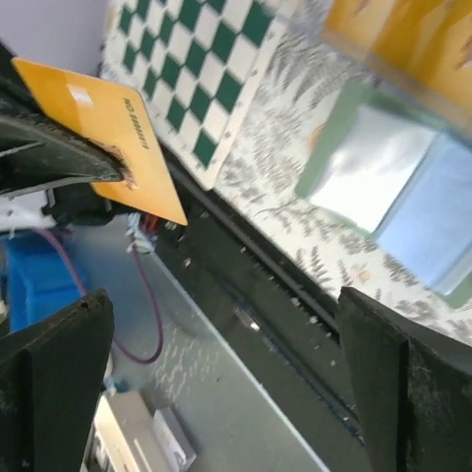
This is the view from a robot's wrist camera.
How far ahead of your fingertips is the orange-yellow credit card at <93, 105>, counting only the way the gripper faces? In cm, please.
Around 5.6 centimeters to go.
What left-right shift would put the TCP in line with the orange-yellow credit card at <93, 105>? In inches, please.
Approximately 1.9 inches to the left.
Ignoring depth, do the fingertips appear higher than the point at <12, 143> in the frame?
No.
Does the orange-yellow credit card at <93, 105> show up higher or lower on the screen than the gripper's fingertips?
The orange-yellow credit card at <93, 105> is higher in the 2D image.
